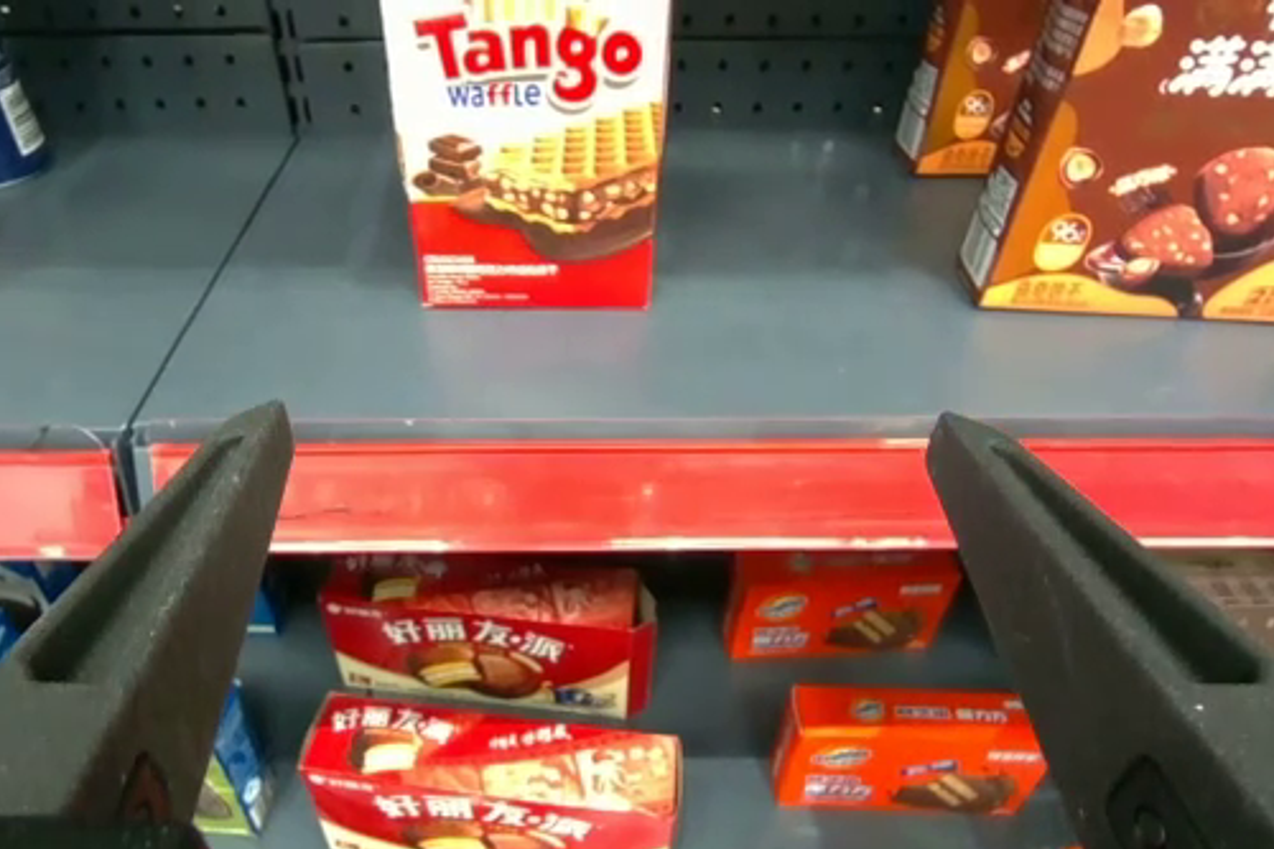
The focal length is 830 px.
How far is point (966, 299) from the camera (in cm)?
37.8
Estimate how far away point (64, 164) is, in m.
0.490
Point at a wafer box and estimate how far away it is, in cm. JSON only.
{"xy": [885, 748], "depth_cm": 57.6}
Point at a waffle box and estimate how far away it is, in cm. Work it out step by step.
Position in the image: (528, 77)
Endpoints: (398, 154), (661, 154)
Span in the image = 661 - 398 = 263 px
Actual span: about 10.9 cm
Distance from the camera = focal length * actual span / span in the image = 830 * 10.9 / 263 = 34.4 cm
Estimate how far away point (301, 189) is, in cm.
48.1
